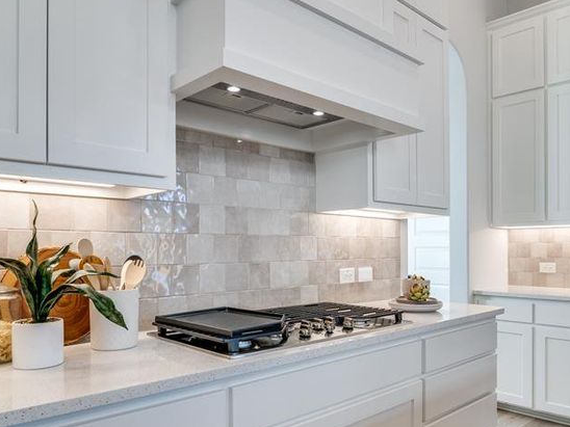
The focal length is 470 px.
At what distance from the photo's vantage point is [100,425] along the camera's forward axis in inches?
42.8

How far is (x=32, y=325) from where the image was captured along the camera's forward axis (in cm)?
129

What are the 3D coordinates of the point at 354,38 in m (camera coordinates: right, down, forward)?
(0.27, -0.67, 1.90)

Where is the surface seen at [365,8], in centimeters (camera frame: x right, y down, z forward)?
(35, -87, 210)

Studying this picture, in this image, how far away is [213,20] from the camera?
154 cm

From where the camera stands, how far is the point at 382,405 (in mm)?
1735

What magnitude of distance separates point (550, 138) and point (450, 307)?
1770 millimetres

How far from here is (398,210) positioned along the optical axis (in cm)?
248

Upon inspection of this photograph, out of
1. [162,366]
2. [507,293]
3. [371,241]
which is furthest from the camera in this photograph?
[507,293]

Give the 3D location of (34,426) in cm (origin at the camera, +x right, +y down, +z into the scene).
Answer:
(-53, 46, 101)

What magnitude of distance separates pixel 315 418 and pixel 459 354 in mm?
961

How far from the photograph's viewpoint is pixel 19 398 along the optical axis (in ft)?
3.40

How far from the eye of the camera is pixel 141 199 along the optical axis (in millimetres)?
1872

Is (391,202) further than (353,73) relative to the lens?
Yes

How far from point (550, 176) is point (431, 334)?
2.11 metres

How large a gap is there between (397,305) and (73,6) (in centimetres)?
179

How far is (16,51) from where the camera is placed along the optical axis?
1.33 metres

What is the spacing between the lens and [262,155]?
2.27 meters

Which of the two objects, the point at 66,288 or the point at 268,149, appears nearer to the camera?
the point at 66,288

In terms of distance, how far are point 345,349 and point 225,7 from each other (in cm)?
116

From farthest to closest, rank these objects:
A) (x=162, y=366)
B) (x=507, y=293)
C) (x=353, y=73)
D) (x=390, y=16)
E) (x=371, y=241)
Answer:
(x=507, y=293) > (x=371, y=241) > (x=390, y=16) > (x=353, y=73) > (x=162, y=366)

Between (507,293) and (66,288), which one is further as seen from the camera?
(507,293)

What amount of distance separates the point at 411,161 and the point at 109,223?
1.54 m
